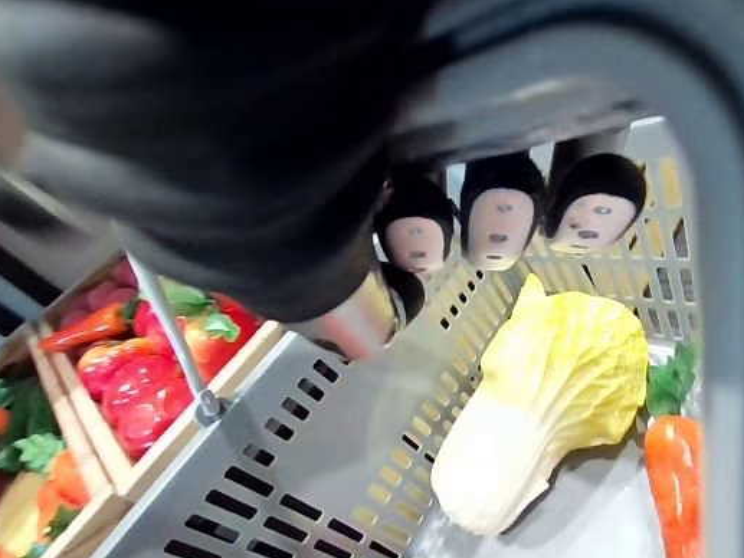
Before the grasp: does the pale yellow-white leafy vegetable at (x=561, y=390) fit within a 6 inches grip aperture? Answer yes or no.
Yes.

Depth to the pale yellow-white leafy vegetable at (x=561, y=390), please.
About 10.2 inches.

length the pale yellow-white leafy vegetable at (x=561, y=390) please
About 6.1 inches.

